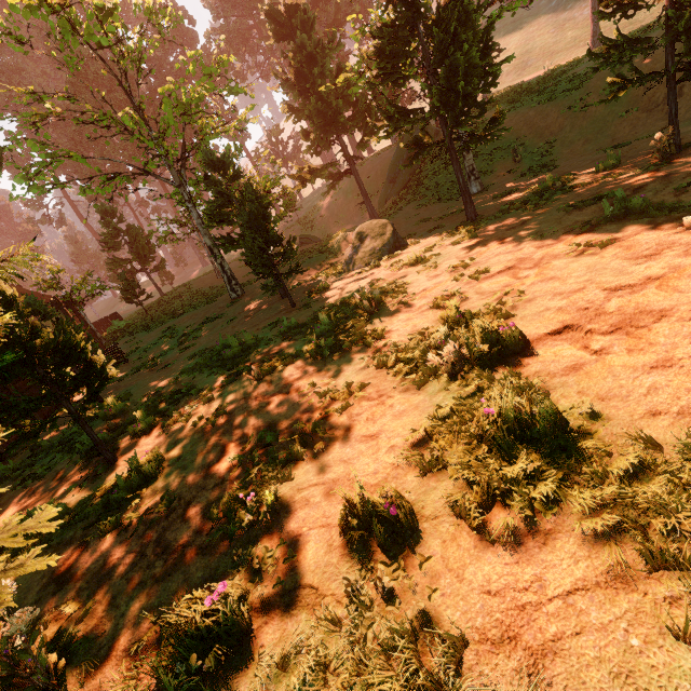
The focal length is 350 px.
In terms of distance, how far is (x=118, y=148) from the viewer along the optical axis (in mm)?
40469

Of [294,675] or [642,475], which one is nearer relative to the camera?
[294,675]

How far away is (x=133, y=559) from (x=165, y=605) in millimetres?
1057

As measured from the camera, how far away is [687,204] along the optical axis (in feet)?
19.9

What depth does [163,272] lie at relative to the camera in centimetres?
4200

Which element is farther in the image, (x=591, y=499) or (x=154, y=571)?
(x=154, y=571)

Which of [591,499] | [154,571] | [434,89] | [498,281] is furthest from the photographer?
[434,89]

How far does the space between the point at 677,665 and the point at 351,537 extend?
210 cm

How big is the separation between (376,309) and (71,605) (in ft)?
22.7

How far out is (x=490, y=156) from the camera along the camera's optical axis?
19.5m

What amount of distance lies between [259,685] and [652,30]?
1095 inches

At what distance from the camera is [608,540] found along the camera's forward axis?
2229mm

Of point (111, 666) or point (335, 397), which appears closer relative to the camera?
point (111, 666)

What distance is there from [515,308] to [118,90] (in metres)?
60.4

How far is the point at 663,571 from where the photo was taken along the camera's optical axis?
1.98 metres

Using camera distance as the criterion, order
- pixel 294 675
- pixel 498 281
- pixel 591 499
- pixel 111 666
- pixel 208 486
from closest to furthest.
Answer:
1. pixel 294 675
2. pixel 591 499
3. pixel 111 666
4. pixel 208 486
5. pixel 498 281

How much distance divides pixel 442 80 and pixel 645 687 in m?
12.3

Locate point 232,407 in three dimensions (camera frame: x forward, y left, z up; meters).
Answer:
(6.75, 2.21, -1.21)

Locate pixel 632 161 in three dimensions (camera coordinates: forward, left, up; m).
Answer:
(10.61, -8.80, 5.65)

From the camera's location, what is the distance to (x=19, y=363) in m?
5.46

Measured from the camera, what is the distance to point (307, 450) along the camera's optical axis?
14.9 ft

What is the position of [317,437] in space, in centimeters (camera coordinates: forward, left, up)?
(470, 37, -126)

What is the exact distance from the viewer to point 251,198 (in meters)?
13.0
